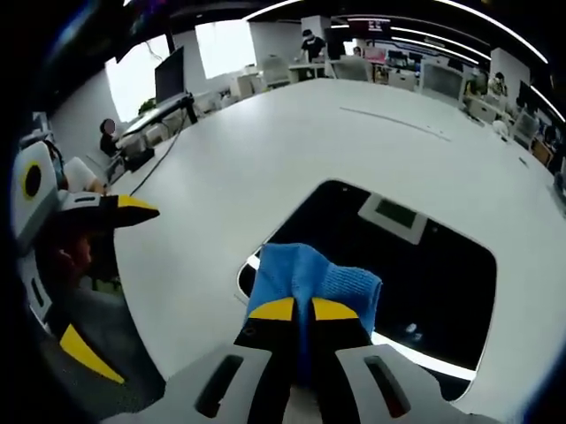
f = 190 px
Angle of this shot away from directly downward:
43 deg
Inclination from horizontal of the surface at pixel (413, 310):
1 deg
